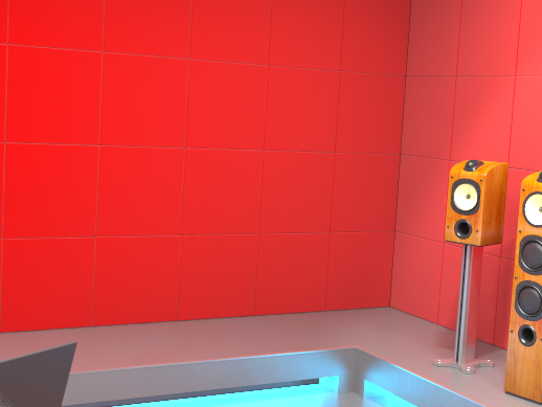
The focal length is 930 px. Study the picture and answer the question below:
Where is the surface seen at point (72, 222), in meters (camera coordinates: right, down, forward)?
(-1.07, 0.10, 5.00)

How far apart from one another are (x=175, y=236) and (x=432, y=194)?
1602mm

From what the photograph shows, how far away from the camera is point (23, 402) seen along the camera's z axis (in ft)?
6.52

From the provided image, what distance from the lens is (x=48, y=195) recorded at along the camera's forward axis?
16.1ft

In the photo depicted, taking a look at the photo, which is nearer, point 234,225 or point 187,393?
point 187,393

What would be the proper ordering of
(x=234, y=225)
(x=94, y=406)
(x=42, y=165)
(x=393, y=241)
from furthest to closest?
1. (x=393, y=241)
2. (x=234, y=225)
3. (x=42, y=165)
4. (x=94, y=406)

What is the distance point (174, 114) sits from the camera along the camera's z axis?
520cm

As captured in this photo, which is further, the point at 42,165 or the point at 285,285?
the point at 285,285

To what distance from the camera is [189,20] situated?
17.0 feet

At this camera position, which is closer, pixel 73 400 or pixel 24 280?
pixel 73 400

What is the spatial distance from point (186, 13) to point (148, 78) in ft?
1.42

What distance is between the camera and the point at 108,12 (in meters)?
4.95

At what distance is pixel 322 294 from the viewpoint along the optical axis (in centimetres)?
582

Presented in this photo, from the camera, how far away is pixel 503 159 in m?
5.12

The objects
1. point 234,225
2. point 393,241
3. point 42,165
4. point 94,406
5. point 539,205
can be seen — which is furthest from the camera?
point 393,241

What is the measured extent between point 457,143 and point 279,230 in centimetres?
118

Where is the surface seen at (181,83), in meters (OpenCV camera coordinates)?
(-0.50, -0.67, 5.20)

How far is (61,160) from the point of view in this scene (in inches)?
194

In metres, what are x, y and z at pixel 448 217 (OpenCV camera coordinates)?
(0.89, 0.07, 4.65)

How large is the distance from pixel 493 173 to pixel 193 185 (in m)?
1.71

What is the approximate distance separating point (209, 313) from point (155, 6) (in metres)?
1.78

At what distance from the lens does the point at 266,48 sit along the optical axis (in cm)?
542

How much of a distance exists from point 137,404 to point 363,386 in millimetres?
1197
